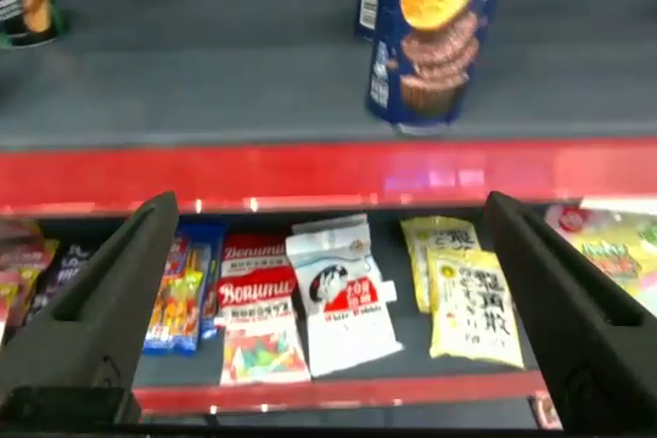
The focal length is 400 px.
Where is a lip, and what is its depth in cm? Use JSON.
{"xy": [310, 170], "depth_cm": 26.1}
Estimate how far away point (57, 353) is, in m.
0.069
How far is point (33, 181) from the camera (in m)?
0.259
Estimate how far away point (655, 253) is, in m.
0.518
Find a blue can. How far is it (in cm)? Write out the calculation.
Position in the image: (427, 55)
Opposite edges: (372, 55), (472, 66)
Span in the image = √((472 − 372)² + (66 − 55)²) = 101 px
True span ≈ 5.9 cm
Depth = focal length × true span ÷ span in the image = 400 × 5.9 ÷ 101 = 23.4 cm
